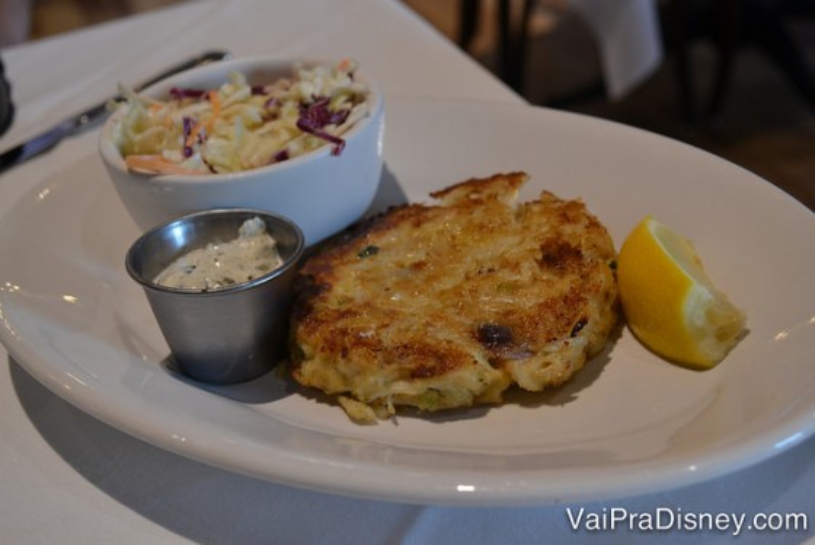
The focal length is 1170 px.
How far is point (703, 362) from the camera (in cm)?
36.3
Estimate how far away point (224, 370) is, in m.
0.383
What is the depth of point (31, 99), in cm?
57.4
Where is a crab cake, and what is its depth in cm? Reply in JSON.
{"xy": [454, 300], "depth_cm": 38.0}
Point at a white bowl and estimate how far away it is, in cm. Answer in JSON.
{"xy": [271, 185], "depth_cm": 41.2}
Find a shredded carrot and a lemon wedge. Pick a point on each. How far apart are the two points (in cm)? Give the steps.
Shredded carrot: pixel (154, 165), depth: about 41.4 cm
Lemon wedge: pixel (674, 299), depth: about 36.6 cm
Offset in the image plane: about 17.9 cm
Depth offset = 41.4 - 36.6 = 4.8 cm
Total distance = sqrt(offset in the image plane^2 + depth offset^2) = sqrt(17.9^2 + 4.8^2) = 18.5 cm
